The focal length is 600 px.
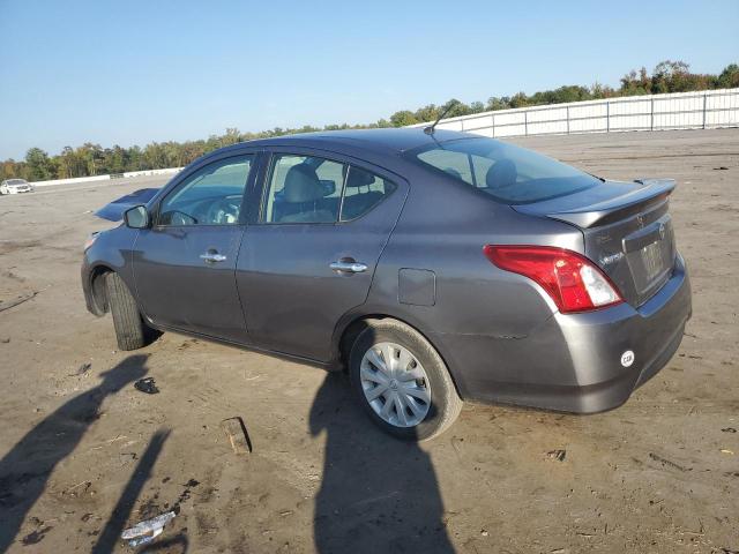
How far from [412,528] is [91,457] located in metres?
1.97

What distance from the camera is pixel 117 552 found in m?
2.64

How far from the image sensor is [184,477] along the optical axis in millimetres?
3184

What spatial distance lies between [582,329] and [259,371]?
8.72 ft

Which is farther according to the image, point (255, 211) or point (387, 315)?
point (255, 211)

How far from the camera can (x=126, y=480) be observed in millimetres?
3188

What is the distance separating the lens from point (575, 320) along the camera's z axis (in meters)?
2.62

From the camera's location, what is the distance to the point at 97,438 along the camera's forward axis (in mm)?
3680

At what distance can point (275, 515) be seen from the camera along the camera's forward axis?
2824 millimetres

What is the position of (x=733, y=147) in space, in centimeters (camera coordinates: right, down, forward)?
(1037, -370, 1695)

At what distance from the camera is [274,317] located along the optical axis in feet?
12.2

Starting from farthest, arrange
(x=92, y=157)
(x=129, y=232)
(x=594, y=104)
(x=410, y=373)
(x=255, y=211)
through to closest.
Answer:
1. (x=92, y=157)
2. (x=594, y=104)
3. (x=129, y=232)
4. (x=255, y=211)
5. (x=410, y=373)

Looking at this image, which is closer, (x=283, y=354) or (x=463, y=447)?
(x=463, y=447)

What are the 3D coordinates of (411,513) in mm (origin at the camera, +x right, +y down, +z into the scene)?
(194, 1089, 2748)

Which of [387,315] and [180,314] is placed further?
[180,314]

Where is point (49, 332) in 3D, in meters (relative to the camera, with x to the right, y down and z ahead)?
(-3.13, 0.55, 5.82)

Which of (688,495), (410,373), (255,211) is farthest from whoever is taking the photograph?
(255,211)

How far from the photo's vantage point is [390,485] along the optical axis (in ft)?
9.74

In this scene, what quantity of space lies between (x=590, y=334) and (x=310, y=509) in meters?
1.54

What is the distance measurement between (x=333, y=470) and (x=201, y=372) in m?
1.84

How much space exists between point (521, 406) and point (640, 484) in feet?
2.10

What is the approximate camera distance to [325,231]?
3.42 m

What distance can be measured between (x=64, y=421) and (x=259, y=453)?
149cm
